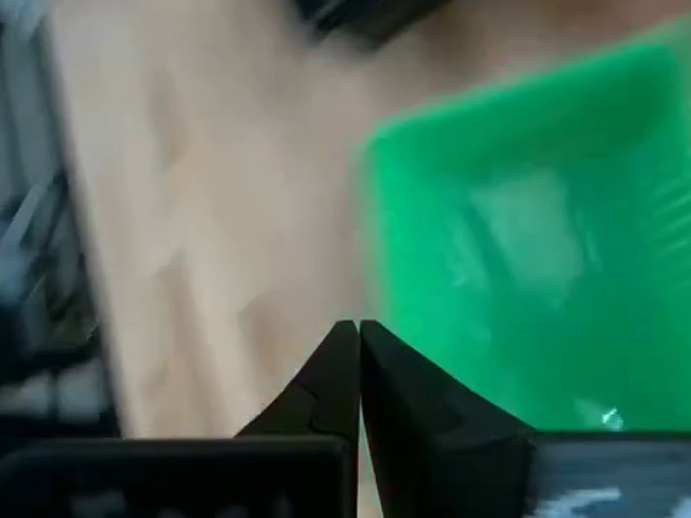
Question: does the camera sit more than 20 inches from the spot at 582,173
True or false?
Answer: False

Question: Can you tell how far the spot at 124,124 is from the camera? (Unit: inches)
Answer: Around 15.0 inches

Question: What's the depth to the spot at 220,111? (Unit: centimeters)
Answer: Around 33.2 centimeters

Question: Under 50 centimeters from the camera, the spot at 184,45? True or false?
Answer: True

